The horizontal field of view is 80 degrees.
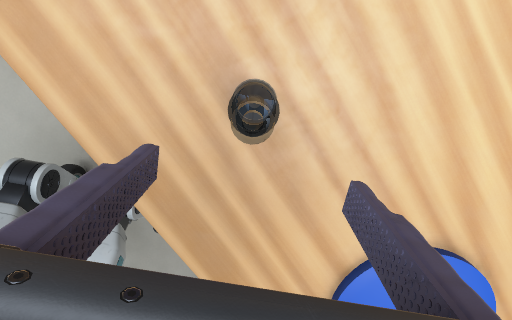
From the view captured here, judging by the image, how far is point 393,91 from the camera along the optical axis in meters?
0.455

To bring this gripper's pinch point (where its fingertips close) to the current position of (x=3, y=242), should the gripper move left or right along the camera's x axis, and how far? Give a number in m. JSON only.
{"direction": "left", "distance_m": 0.072}

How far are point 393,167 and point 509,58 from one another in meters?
0.219

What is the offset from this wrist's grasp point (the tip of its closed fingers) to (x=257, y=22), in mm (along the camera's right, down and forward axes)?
(4, -204, 219)

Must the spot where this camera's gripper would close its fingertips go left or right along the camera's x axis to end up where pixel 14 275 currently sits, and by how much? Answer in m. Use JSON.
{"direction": "left", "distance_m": 0.050}

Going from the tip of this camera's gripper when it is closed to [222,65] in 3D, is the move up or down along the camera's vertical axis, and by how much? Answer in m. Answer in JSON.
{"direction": "up", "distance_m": 0.150}

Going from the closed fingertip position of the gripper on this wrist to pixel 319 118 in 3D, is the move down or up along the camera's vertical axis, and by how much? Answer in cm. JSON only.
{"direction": "up", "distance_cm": 7.6}

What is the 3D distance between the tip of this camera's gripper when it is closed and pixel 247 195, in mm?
305

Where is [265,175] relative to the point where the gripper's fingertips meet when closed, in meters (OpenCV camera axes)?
(0.017, 0.012, 0.290)

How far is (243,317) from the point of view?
6.6 cm

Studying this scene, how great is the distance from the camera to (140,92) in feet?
1.502

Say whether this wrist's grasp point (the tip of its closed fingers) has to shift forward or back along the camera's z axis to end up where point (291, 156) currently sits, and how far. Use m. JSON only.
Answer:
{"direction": "forward", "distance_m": 0.280}

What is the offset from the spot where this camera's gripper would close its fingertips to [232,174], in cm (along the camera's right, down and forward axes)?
(-3.7, 1.0, 29.0)

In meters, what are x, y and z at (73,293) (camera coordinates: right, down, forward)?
(-0.038, 0.028, 0.064)

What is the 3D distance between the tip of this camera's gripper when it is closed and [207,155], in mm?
291

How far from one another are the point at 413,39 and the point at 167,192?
438 mm

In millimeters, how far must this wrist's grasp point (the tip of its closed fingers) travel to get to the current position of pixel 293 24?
303

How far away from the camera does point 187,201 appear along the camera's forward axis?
513 mm

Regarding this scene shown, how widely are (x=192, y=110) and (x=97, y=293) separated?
418 millimetres

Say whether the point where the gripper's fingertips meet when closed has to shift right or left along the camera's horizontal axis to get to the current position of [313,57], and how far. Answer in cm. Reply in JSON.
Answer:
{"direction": "right", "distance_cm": 8.4}
